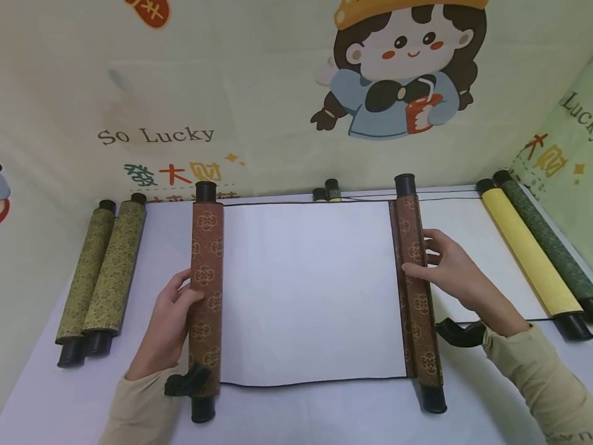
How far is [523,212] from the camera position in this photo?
0.58 meters

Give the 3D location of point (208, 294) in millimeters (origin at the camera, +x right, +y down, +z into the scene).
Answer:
(-125, 114, 410)

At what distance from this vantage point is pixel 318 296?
0.44 m

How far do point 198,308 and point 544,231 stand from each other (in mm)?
642

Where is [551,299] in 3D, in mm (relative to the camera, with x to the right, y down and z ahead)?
(421, 141, 463)

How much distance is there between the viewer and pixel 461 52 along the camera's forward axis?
444 millimetres

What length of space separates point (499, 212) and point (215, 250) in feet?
1.88

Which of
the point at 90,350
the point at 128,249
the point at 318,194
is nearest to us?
the point at 90,350

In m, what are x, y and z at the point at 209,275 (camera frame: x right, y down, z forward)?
(-0.126, 0.085, 0.415)

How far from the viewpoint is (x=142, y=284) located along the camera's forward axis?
57.0 cm

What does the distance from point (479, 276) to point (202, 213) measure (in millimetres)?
387

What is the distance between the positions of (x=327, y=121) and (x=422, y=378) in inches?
19.45

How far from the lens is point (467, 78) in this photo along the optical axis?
475 millimetres

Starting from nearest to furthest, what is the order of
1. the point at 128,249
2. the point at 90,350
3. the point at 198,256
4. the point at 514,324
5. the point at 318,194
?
the point at 514,324, the point at 198,256, the point at 90,350, the point at 128,249, the point at 318,194

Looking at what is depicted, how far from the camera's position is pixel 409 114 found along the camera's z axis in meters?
0.53

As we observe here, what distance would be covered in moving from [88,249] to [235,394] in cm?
40.6

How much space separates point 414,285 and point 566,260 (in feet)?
1.04

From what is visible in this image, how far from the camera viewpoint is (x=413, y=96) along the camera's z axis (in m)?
0.50

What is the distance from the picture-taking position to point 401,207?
0.44m

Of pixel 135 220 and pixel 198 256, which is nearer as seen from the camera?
pixel 198 256

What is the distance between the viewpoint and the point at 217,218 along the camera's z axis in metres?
0.43

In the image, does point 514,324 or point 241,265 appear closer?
point 514,324

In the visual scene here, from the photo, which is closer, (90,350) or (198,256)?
(198,256)
